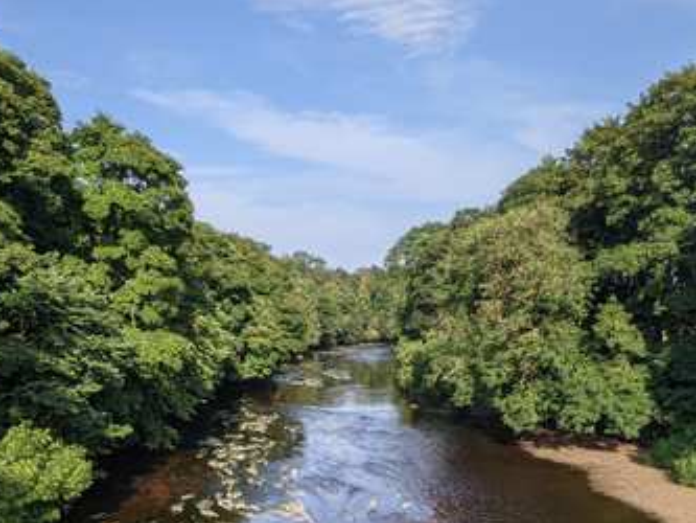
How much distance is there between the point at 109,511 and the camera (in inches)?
795

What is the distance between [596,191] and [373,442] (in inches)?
879

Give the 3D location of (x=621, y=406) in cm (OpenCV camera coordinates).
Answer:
(1402, 779, 3312)

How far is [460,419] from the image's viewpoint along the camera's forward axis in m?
43.4

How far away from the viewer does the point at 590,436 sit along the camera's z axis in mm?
36244

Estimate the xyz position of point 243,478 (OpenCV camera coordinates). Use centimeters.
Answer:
(-453, 947, 2615)

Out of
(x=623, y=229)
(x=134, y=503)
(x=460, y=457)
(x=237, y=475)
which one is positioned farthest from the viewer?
(x=623, y=229)

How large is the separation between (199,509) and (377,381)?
146 feet

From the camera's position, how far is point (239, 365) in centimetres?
4715

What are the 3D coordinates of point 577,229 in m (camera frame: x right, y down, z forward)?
(15.77, -1.55, 47.08)

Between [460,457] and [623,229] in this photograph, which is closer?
[460,457]

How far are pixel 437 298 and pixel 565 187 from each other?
13176 mm

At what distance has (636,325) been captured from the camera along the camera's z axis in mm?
38468

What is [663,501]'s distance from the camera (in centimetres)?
2503

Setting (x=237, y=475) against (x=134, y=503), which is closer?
(x=134, y=503)

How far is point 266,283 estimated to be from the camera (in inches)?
2556

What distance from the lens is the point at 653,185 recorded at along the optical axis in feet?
132

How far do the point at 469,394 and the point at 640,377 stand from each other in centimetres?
905

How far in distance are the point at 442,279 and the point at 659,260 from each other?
21.1 metres

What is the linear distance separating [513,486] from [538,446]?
8.53 m

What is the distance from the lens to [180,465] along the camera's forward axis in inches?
1067

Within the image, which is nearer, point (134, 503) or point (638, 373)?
point (134, 503)

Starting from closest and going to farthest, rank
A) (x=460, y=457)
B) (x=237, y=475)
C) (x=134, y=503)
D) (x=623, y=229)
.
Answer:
(x=134, y=503)
(x=237, y=475)
(x=460, y=457)
(x=623, y=229)
